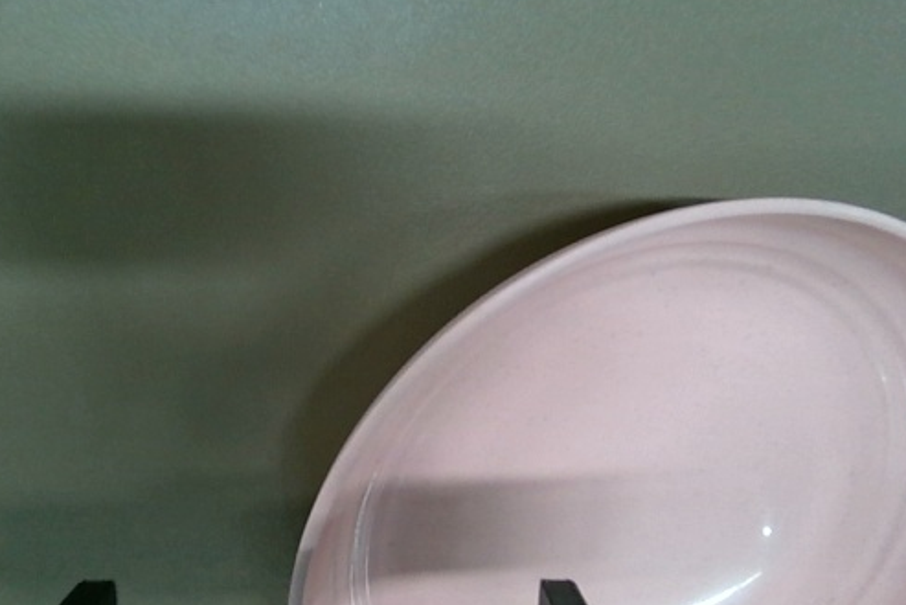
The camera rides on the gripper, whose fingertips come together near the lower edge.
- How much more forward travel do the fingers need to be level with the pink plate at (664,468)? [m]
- 0.026 meters
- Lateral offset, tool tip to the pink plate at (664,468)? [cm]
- 8.7 centimeters right
